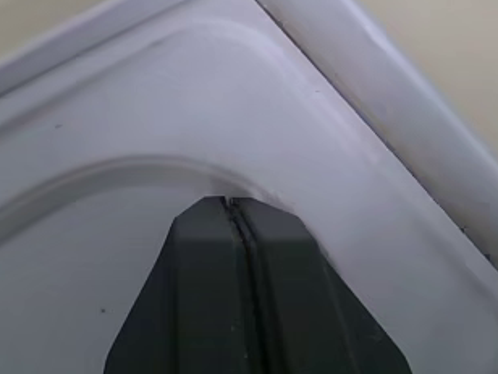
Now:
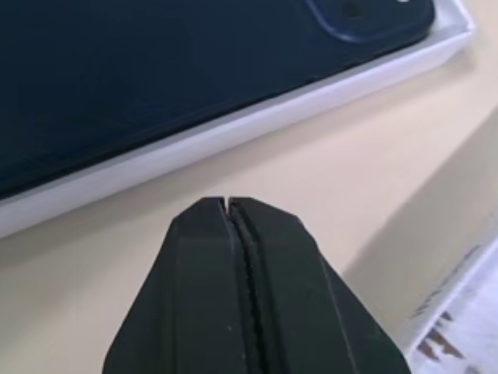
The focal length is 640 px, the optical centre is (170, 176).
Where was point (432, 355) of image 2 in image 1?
out of view
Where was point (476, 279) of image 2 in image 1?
out of view
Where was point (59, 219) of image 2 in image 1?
out of view
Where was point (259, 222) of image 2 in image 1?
on the gripper
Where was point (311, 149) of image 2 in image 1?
out of view
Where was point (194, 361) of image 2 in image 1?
on the gripper
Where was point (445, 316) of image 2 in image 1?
out of view
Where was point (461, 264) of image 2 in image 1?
out of view
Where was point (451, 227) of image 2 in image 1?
out of view
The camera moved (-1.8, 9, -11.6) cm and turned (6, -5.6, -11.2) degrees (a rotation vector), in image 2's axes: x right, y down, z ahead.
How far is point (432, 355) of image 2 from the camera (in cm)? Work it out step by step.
Match in image 1: out of view, so can't triangulate
Estimated depth ≈ 17.6 cm
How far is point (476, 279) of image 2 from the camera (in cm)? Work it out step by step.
Match in image 1: out of view, so can't triangulate
Estimated depth ≈ 18.7 cm
